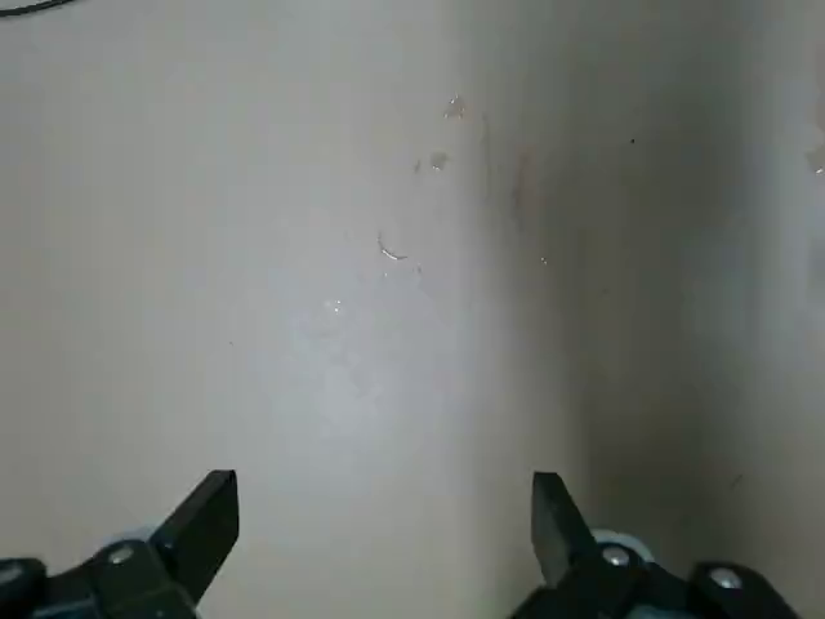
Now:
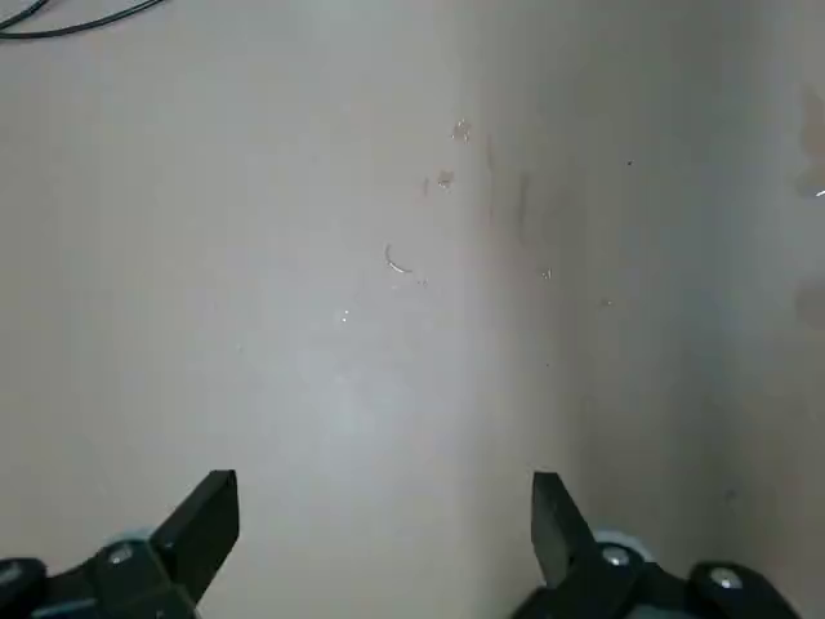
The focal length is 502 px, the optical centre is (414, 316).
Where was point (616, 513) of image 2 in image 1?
[623, 504]
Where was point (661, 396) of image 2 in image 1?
[668, 383]
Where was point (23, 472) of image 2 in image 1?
[15, 475]
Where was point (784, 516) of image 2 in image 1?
[795, 503]
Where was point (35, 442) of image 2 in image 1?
[25, 445]
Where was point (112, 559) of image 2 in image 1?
on the gripper
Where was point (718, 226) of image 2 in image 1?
[726, 205]
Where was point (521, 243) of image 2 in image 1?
[520, 227]
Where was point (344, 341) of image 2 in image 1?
[339, 333]
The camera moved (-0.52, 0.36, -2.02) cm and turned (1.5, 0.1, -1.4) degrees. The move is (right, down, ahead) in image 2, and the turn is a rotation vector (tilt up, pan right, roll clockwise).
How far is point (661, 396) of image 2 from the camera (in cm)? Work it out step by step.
Same point in image 1: (668, 383)
Lens distortion: small
With the camera's turn undone = (668, 383) rotated by (-1.5, -0.1, 1.4) degrees = (666, 403)
Shift in y = 403 − 396 = 7 px, too small to triangulate
Depth by eye ≈ 55.8 cm
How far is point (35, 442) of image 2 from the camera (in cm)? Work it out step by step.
Same point in image 1: (25, 445)
Lens distortion: small
With the camera's turn undone = (25, 445) rotated by (-1.5, -0.1, 1.4) degrees = (18, 450)
Shift in x = 18 − 35 = -17 px
Pixels from centre = 18 − 414 = -396 px
Depth = (focal length × move right − pixels from centre × move ahead) ÷ shift = (502 × (-0.52) − (-396) × (-2.02)) ÷ (-17) = (-261.04 − 799.92) ÷ (-17) = -1060.96 ÷ (-17) = 62.4 cm
